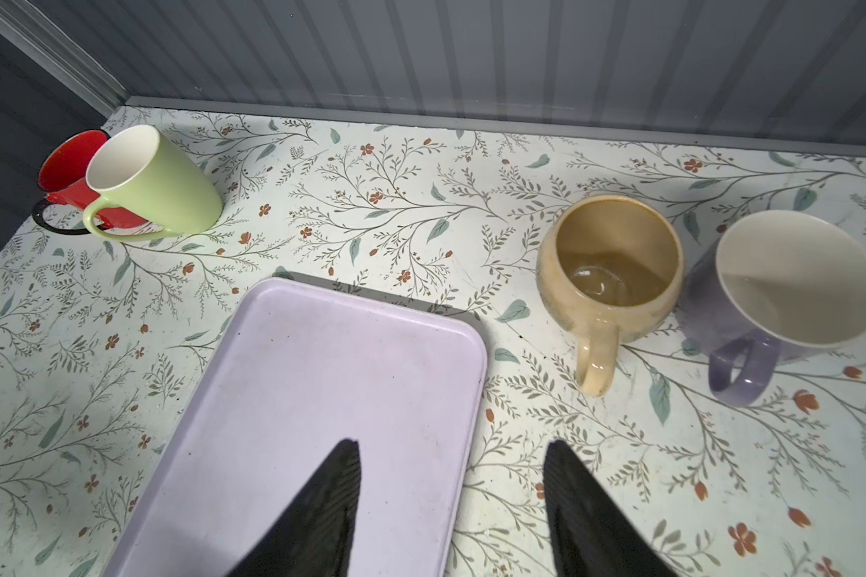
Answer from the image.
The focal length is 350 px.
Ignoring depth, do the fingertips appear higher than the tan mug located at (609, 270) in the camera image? no
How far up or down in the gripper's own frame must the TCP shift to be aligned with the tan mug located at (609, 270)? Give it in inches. down 2.4
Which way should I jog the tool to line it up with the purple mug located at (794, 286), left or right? right
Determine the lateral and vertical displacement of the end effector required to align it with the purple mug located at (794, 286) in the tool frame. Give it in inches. right 10.2 / down 1.7
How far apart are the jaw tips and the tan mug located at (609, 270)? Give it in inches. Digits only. 10.4
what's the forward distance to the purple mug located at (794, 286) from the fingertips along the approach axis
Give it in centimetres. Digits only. 15.8
